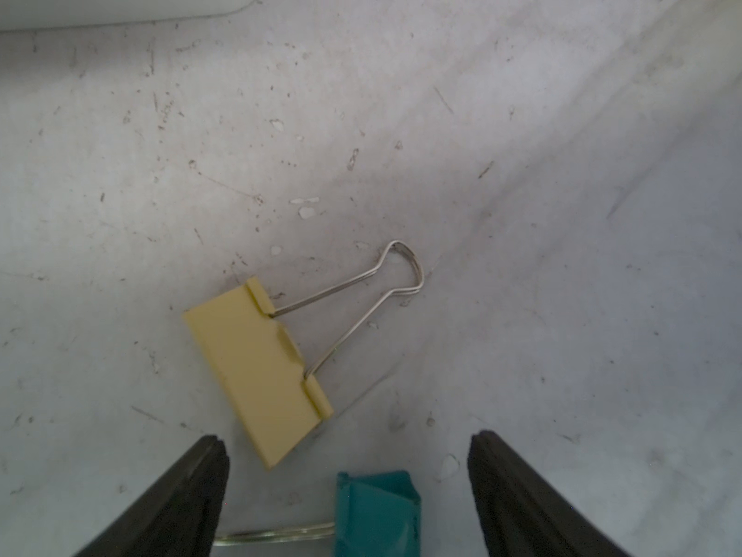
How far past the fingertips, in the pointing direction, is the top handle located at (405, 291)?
roughly 4.1 centimetres

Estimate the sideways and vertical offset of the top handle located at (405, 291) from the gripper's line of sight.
2.2 centimetres right, 2.9 centimetres up

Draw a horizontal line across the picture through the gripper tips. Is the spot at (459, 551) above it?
no

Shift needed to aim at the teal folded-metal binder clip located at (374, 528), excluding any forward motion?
0.8 centimetres right, 1.8 centimetres down

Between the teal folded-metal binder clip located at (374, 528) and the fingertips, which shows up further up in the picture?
the fingertips

